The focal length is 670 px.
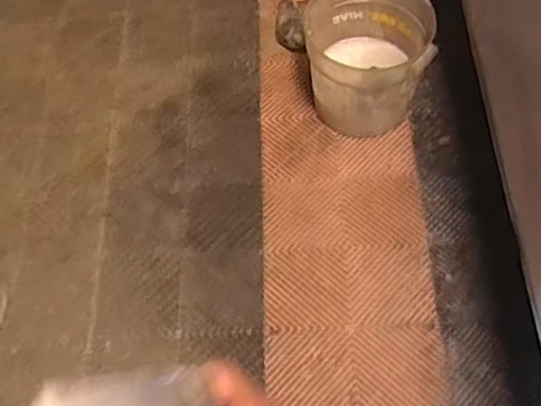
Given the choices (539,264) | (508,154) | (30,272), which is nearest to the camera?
(539,264)

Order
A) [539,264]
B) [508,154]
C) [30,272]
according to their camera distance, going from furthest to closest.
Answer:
[30,272] → [508,154] → [539,264]

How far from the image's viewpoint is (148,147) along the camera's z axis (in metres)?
1.816

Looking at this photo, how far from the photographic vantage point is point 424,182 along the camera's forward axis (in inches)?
67.86

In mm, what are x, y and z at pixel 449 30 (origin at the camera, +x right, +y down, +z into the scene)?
(547, -527, 2042)

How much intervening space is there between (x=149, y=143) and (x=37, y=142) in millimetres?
315

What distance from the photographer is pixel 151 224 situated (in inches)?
67.28

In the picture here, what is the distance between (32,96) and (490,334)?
4.571 ft

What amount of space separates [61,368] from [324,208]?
74.0cm

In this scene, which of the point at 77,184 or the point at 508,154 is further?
the point at 77,184

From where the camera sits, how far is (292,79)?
1.878 m

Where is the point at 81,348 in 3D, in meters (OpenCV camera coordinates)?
(-0.435, 0.335, 1.547)

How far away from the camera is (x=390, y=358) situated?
1.516 meters

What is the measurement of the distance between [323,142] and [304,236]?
0.906 feet

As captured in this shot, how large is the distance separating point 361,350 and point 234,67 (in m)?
0.877

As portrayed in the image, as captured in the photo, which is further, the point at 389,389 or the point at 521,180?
the point at 389,389

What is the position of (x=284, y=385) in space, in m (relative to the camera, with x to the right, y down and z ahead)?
(0.031, 0.407, 1.492)

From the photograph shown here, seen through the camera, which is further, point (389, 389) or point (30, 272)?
point (30, 272)

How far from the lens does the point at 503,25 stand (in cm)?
138.1

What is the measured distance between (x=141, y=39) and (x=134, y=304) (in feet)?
2.772

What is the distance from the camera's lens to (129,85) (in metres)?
1.924

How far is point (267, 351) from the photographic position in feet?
5.034

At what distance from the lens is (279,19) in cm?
198.0
